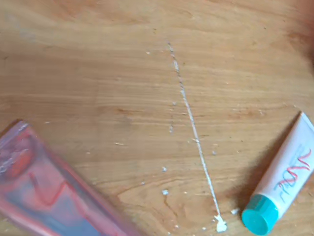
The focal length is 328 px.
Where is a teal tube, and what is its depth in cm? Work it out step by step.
Position in the image: (288, 175)
Edge pixels: (268, 167), (302, 187)
Apparent size = sqrt((302 - 268)^2 + (187 - 167)^2) = 39 px
Physical size ≈ 3.9 cm
Depth = focal length * physical size / apparent size = 328 * 3.9 / 39 = 32.8 cm
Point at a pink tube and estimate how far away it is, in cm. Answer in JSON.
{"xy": [72, 215], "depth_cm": 21.5}
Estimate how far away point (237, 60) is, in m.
0.38
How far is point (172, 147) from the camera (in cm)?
29.5
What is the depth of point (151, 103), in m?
0.30
